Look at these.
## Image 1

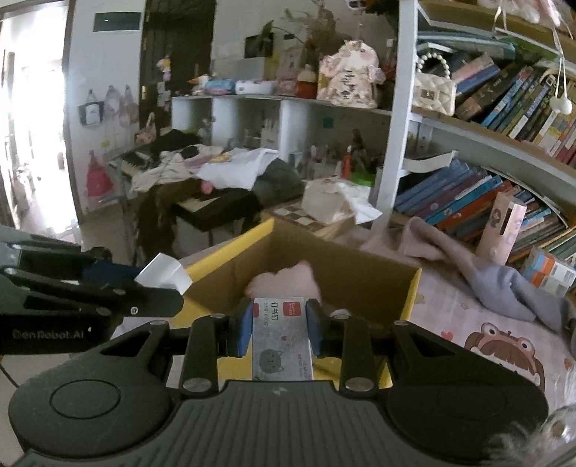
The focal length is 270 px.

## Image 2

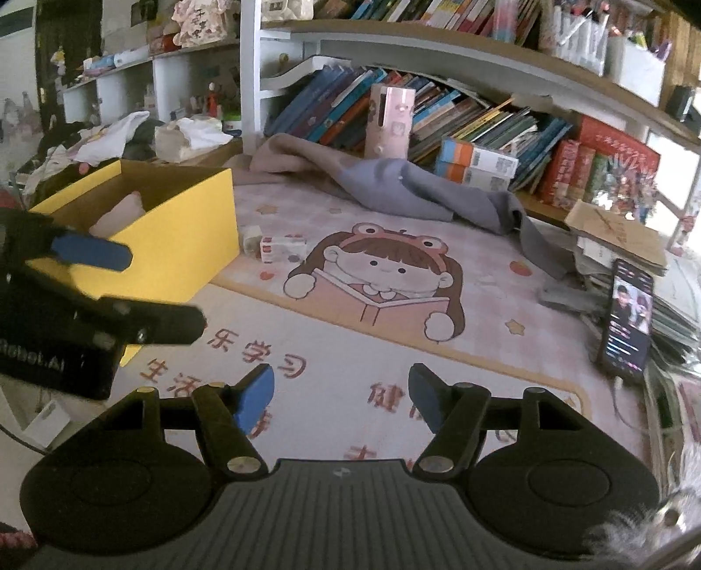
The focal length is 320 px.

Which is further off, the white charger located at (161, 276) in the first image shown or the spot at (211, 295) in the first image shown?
That's the spot at (211, 295) in the first image shown.
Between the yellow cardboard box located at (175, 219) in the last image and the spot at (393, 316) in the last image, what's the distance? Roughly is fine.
It's about 24 cm.
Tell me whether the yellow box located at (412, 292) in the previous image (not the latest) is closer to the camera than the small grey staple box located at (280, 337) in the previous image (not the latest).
No
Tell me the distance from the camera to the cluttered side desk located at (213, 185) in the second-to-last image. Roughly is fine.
About 78 cm from the camera.
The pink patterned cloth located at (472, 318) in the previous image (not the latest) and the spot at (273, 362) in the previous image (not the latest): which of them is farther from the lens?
The pink patterned cloth located at (472, 318) in the previous image (not the latest) is further away.
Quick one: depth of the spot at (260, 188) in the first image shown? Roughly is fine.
I'd estimate 76 cm.
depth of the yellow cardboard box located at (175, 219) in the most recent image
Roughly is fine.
It's 28 cm away.
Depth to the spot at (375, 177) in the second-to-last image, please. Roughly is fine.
I'd say 79 cm.
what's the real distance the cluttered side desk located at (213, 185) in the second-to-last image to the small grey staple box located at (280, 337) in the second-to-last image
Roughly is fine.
About 71 cm, straight-line.
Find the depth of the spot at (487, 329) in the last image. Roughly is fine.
Estimated at 34 cm.
